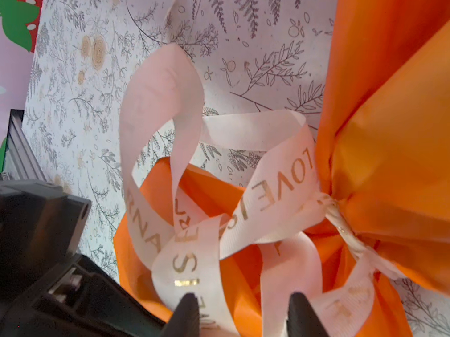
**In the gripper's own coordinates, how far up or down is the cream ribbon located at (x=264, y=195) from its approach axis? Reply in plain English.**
The gripper's vertical error to the cream ribbon located at (x=264, y=195), expressed in its own frame, is 0.022 m up.

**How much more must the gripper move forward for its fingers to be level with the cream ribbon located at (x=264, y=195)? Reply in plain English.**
0.028 m more.

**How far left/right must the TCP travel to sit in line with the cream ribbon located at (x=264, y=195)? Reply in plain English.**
0.009 m right to line up with the cream ribbon located at (x=264, y=195).

